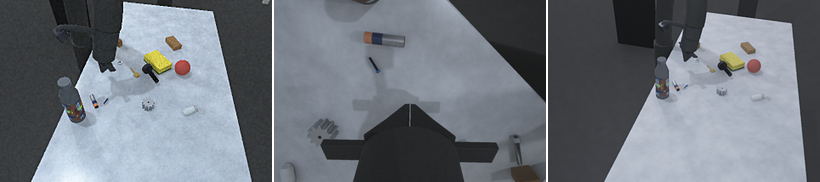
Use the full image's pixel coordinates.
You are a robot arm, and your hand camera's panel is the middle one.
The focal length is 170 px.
Input: Relative to my gripper, is the battery seen at (384, 39) on the left or the right?
a: right
b: left
Output: b
Input: How far left/right must the TCP travel to sit in line with the gear seen at (322, 131)?
a: 130 mm right
b: 130 mm left
Output: b
Input: What's the approach distance from the fingertips to the bolt seen at (374, 65)?
a: 113 mm
b: 80 mm
Output: b
Input: how far is the block seen at (524, 174) in front of gripper along the direction its pointing
Output: 19 mm
Input: How far is the plug seen at (287, 173) from the end effector fingertips?
a: 281 mm
b: 479 mm
Output: a
Input: Going 30 mm along the direction the fingers point: short of the gear seen at (322, 131) still?
a: Yes
b: No
Output: a
